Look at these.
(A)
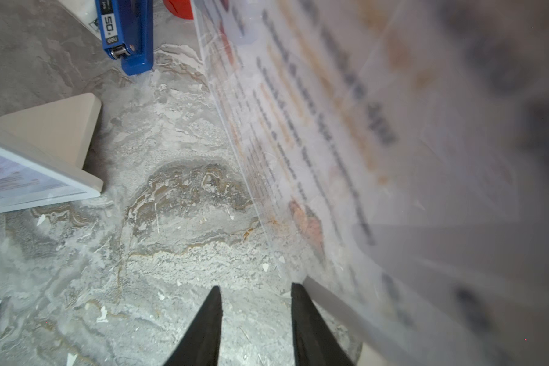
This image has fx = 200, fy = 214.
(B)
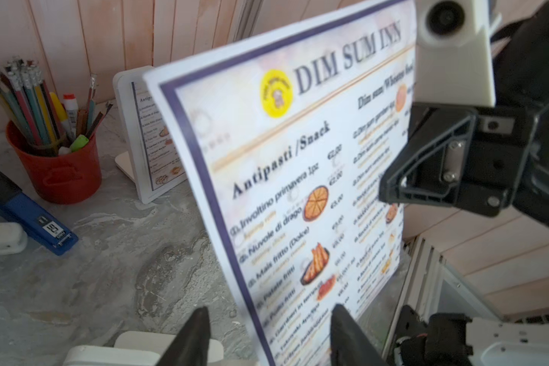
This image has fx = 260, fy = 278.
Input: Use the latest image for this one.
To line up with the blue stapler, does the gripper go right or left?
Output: left
